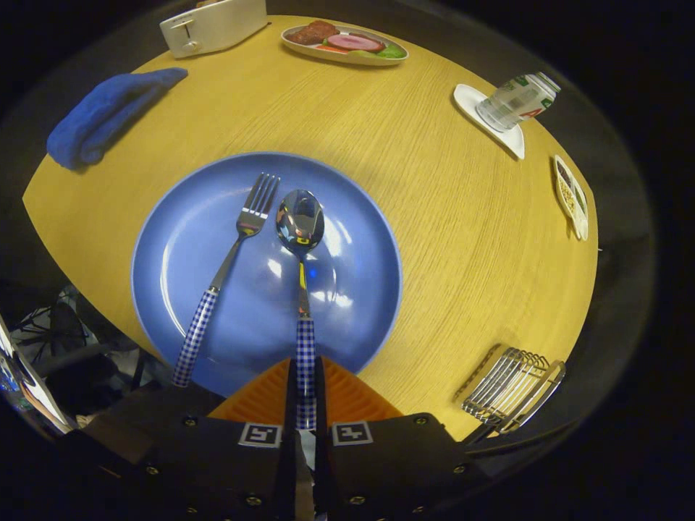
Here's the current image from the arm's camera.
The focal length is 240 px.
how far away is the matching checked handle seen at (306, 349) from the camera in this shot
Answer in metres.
0.136 m
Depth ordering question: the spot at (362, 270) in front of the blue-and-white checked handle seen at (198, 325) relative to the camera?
no
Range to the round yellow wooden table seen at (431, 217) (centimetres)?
21.1 cm
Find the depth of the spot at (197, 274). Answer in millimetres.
158 mm
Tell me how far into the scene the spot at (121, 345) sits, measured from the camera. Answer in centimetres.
35.9 cm
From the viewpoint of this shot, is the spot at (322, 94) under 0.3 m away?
yes
